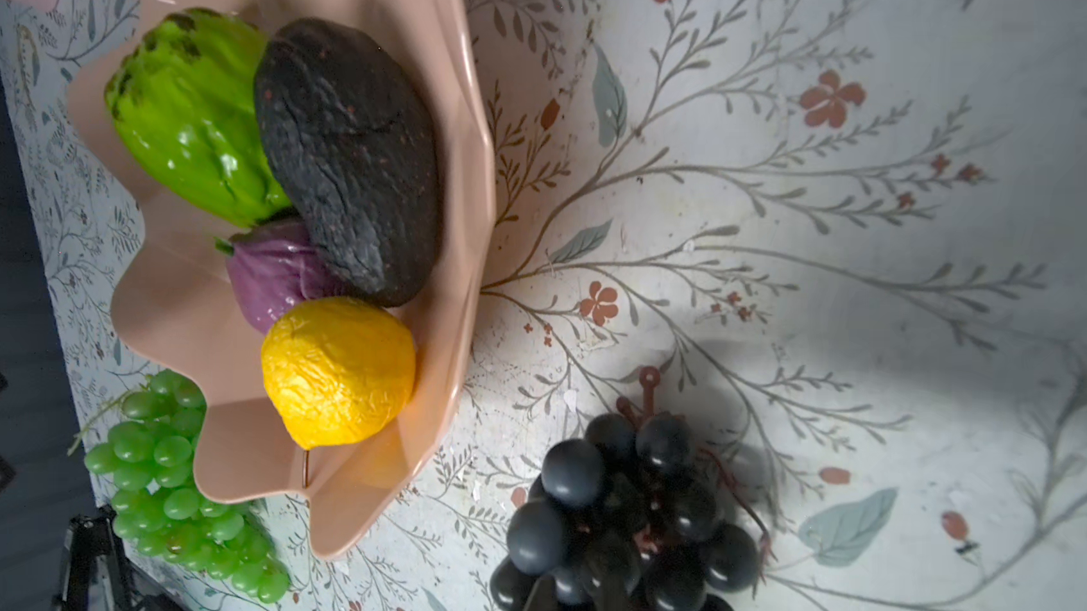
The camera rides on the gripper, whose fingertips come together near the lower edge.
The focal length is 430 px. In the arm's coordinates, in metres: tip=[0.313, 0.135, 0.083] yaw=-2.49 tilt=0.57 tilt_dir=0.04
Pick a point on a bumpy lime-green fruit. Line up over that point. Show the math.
Bumpy lime-green fruit: pixel (181, 104)
Going straight down, the gripper lands at: (643, 524)
Offset right in the picture ≈ -0.159 m
Offset up in the picture ≈ 0.123 m
Picture right, in the arm's axes = (cos(yaw), sin(yaw)) = (cos(-2.49), sin(-2.49)) = (-0.795, -0.606)
Picture up, in the arm's axes = (-sin(yaw), cos(yaw)) = (0.606, -0.795)
Move = offset right * picture right + offset up * picture up = -0.159 * (-0.795, -0.606) + 0.123 * (0.606, -0.795) = (0.201, -0.001) m
Goal = tip + move = (0.313, 0.135) + (0.201, -0.001) = (0.514, 0.134) m
Length of the move = sqrt(0.201^2 + (-0.001)^2) = 0.201 m
Lined up before moving (within 0.02 m)? 0.201 >= 0.02, so no
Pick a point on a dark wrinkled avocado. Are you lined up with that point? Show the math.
Dark wrinkled avocado: pixel (348, 133)
Going straight down, the gripper lands at: (643, 524)
Offset right in the picture ≈ -0.098 m
Offset up in the picture ≈ 0.110 m
Picture right, in the arm's axes = (cos(yaw), sin(yaw)) = (cos(-2.49), sin(-2.49)) = (-0.795, -0.606)
Picture up, in the arm's axes = (-sin(yaw), cos(yaw)) = (0.606, -0.795)
Move = offset right * picture right + offset up * picture up = -0.098 * (-0.795, -0.606) + 0.110 * (0.606, -0.795) = (0.145, -0.028) m
Goal = tip + move = (0.313, 0.135) + (0.145, -0.028) = (0.458, 0.107) m
Length of the move = sqrt(0.145^2 + (-0.028)^2) = 0.148 m
Lined up (within 0.02 m)? 0.148 >= 0.02, so no
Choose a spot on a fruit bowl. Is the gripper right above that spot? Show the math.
Fruit bowl: pixel (176, 318)
Going straight down, the gripper lands at: (643, 524)
Offset right in the picture ≈ -0.248 m
Offset up in the picture ≈ 0.049 m
Picture right, in the arm's axes = (cos(yaw), sin(yaw)) = (cos(-2.49), sin(-2.49)) = (-0.795, -0.606)
Picture up, in the arm's axes = (-sin(yaw), cos(yaw)) = (0.606, -0.795)
Move = offset right * picture right + offset up * picture up = -0.248 * (-0.795, -0.606) + 0.049 * (0.606, -0.795) = (0.227, 0.111) m
Goal = tip + move = (0.313, 0.135) + (0.227, 0.111) = (0.540, 0.246) m
Length of the move = sqrt(0.227^2 + 0.111^2) = 0.253 m
Lined up (within 0.02 m)? 0.253 >= 0.02, so no
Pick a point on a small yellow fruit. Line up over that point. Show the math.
Small yellow fruit: pixel (339, 350)
Going straight down, the gripper lands at: (643, 524)
Offset right in the picture ≈ -0.104 m
Offset up in the picture ≈ 0.044 m
Picture right, in the arm's axes = (cos(yaw), sin(yaw)) = (cos(-2.49), sin(-2.49)) = (-0.795, -0.606)
Picture up, in the arm's axes = (-sin(yaw), cos(yaw)) = (0.606, -0.795)
Move = offset right * picture right + offset up * picture up = -0.104 * (-0.795, -0.606) + 0.044 * (0.606, -0.795) = (0.109, 0.028) m
Goal = tip + move = (0.313, 0.135) + (0.109, 0.028) = (0.422, 0.163) m
Length of the move = sqrt(0.109^2 + 0.028^2) = 0.113 m
Lined up before moving (within 0.02 m)? 0.113 >= 0.02, so no
